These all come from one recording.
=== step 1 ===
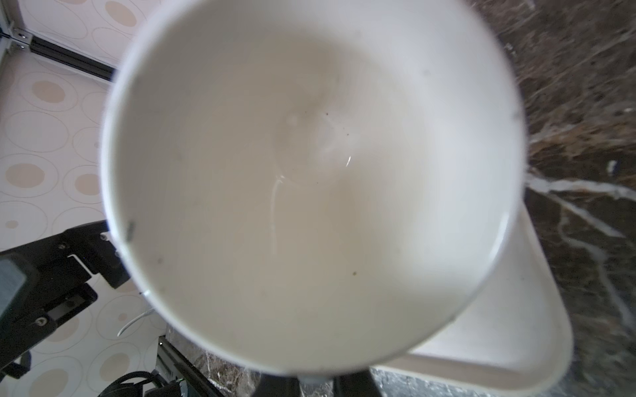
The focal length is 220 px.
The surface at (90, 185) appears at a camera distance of 0.620 m.
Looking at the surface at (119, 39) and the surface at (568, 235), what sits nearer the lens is the surface at (568, 235).
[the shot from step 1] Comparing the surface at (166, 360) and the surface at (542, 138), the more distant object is the surface at (166, 360).
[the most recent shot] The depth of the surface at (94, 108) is 0.660 m.
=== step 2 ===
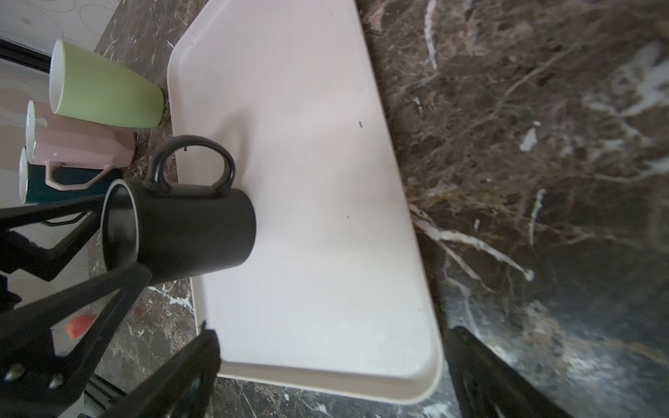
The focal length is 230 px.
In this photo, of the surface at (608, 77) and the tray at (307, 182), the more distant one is the tray at (307, 182).
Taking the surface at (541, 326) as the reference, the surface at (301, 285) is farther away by 0.083 m.
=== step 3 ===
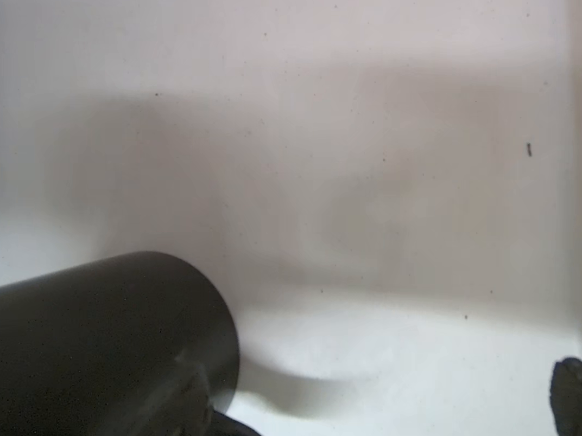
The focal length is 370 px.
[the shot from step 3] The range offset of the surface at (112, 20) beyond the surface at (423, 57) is 0.047 m.
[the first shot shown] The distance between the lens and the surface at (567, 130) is 0.114 m.
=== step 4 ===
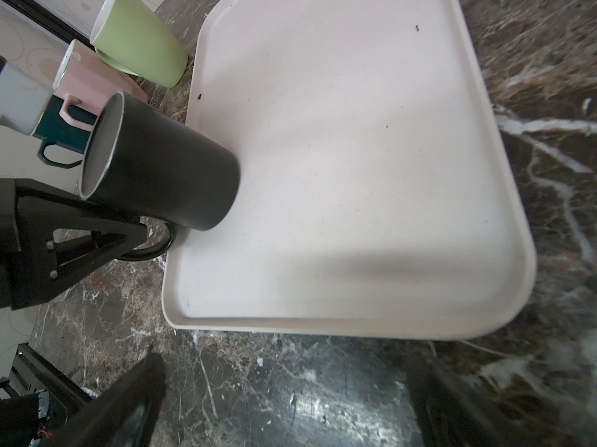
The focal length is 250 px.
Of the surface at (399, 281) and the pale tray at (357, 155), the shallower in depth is the surface at (399, 281).
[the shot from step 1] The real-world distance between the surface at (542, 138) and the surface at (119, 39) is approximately 0.907 m.
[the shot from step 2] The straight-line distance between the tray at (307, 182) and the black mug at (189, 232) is 0.102 m.
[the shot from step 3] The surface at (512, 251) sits 0.125 m from the camera.
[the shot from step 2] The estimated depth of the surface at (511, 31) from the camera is 0.129 m.
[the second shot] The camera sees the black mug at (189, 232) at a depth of 0.187 m.
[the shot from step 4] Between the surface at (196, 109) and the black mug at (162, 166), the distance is 0.162 m.
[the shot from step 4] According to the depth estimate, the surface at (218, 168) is 0.215 m from the camera.
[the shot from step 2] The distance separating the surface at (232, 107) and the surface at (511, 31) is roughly 0.249 m.
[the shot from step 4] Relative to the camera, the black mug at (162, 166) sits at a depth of 0.181 m.
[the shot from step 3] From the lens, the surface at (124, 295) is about 0.147 m away.
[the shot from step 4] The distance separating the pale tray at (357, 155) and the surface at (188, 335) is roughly 0.204 m.
